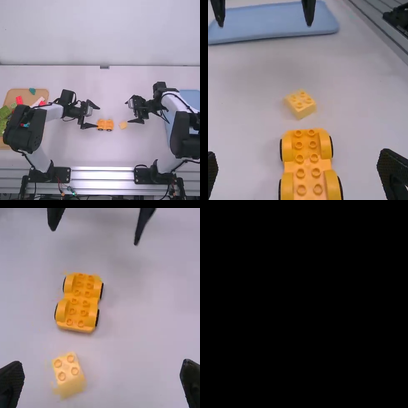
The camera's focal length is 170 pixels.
1. how much distance between gripper fingers and the block at x=300, y=104
A: 6 inches
B: 16 inches
C: 10 inches
A: 6 inches
